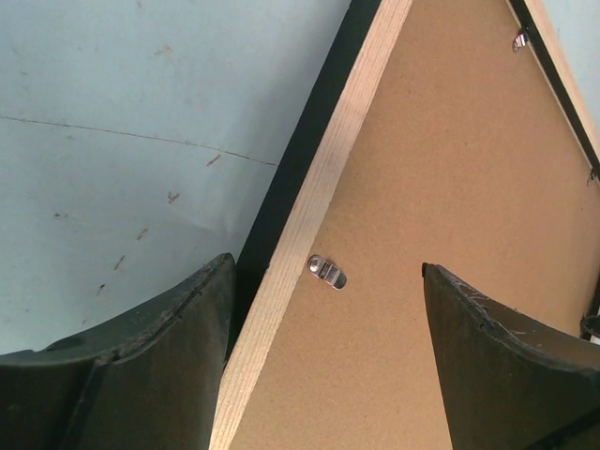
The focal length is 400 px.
Figure out whether the surface at 363,284 or the surface at 208,299 is nearer the camera.
Answer: surface at 208,299
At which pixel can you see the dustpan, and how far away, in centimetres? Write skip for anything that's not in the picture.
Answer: skip
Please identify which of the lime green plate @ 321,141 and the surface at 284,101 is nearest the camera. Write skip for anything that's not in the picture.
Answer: skip
What's the depth to the surface at 509,395, in centimetres? No need to be exact. Number only.
Answer: 7
Please report the distance between the lens and the brown backing board @ 466,187. I need it in centimetres. No need to be exact. Number only. Write skip for anything that's not in the picture.
Answer: 24
